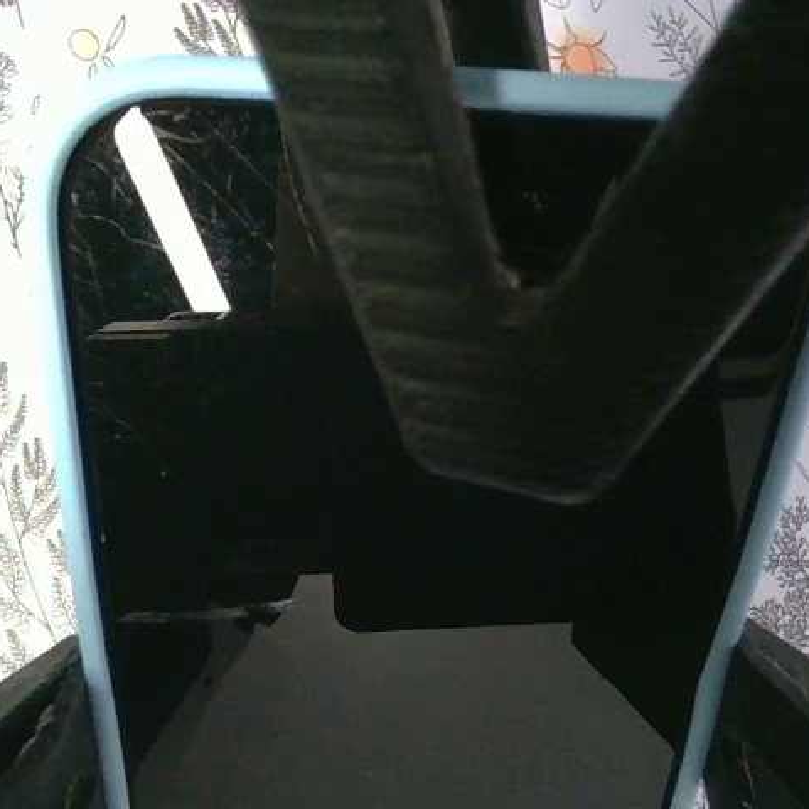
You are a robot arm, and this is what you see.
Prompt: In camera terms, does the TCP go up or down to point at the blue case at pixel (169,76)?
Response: Up

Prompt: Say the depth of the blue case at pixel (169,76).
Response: 6.4 centimetres

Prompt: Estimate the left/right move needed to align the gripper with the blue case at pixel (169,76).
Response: 2.1 centimetres left

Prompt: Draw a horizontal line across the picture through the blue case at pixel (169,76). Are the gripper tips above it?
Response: No

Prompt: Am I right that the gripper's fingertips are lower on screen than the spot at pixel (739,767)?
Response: No

